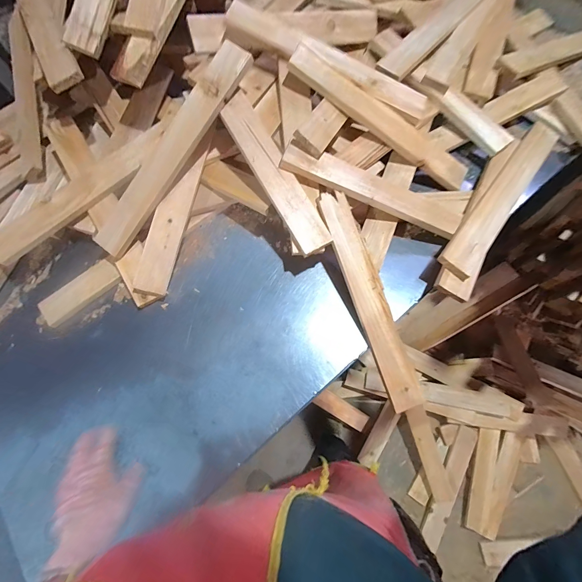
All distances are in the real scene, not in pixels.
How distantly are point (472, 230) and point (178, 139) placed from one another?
646 mm

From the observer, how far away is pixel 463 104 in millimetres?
773

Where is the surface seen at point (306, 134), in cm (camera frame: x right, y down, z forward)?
(3.2, -31.8, 61.0)

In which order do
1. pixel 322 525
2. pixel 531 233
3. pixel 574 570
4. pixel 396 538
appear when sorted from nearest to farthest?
pixel 574 570 < pixel 322 525 < pixel 396 538 < pixel 531 233

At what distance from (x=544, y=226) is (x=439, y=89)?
1.545 ft

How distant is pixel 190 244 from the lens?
73.3 centimetres

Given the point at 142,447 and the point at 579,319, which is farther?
the point at 579,319

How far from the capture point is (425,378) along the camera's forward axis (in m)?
1.227

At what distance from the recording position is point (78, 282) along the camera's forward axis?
0.702 m

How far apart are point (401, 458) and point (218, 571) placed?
120.6 centimetres

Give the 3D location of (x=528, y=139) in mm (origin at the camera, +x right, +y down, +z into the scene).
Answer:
(607, -389, 768)

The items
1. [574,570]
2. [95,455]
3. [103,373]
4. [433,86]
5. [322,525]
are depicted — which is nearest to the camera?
[574,570]

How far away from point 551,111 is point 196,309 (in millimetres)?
1053

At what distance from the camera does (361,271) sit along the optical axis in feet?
2.029

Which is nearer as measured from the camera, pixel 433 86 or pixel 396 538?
pixel 396 538

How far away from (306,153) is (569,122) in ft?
2.359

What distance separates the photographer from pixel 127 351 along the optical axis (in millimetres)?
662

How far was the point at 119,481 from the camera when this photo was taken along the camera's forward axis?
1.484ft

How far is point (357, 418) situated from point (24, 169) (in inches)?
53.87

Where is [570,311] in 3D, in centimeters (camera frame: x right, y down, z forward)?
(97.8, 7.3, 105.0)

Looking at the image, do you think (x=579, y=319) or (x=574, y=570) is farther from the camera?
(x=579, y=319)

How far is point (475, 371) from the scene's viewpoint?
1229 millimetres

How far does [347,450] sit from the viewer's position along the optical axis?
3.936 feet
